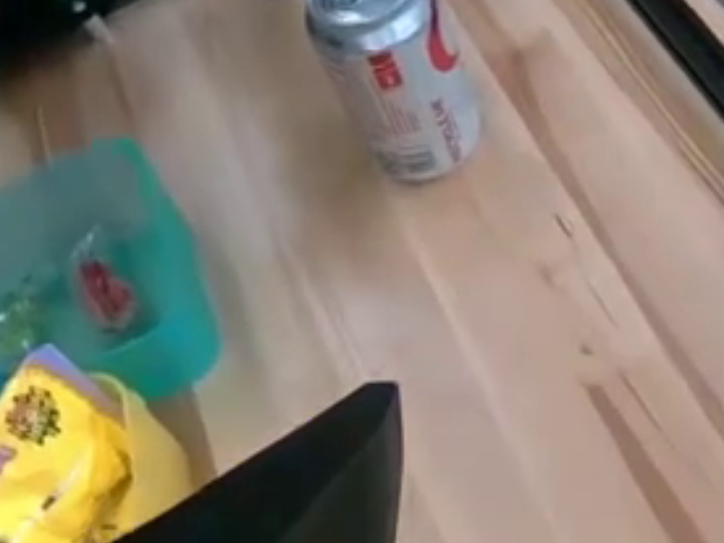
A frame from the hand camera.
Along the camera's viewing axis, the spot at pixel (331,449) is 8.6 centimeters out.
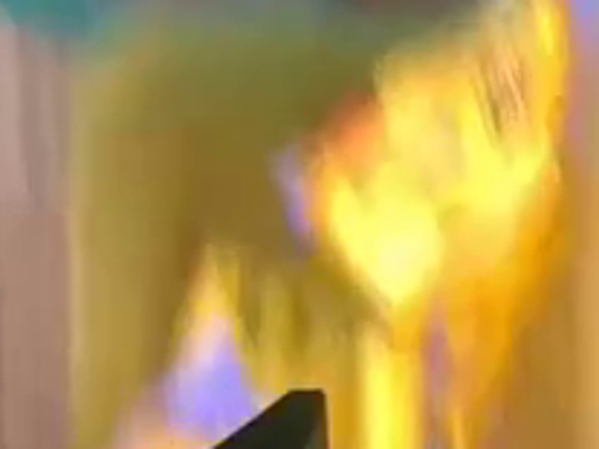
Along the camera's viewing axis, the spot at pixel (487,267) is 23.1 centimeters out.
